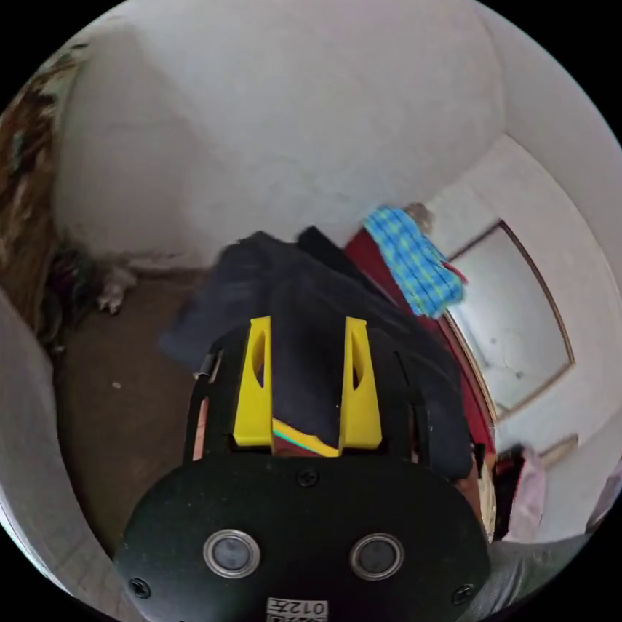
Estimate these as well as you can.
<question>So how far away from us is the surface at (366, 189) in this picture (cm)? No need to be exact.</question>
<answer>Maybe 142 cm.</answer>
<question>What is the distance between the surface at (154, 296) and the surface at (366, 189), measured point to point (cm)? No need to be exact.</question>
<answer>Estimated: 167 cm.</answer>
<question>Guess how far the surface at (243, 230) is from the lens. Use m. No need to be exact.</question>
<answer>Looks like 1.27 m.</answer>
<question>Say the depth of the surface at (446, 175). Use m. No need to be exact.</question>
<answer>Depth: 1.56 m.</answer>
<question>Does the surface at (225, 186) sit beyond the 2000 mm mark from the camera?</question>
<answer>No</answer>
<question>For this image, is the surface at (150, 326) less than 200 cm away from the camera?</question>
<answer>Yes</answer>
